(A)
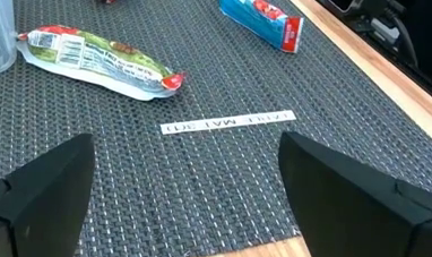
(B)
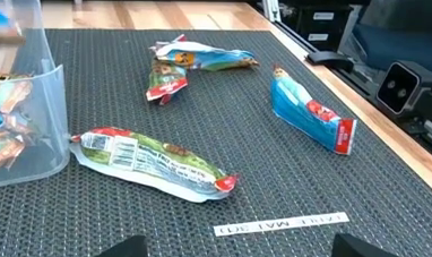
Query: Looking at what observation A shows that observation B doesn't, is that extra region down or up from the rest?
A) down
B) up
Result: A
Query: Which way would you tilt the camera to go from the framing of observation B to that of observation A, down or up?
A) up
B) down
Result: B
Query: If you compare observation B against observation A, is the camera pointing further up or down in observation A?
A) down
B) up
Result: A
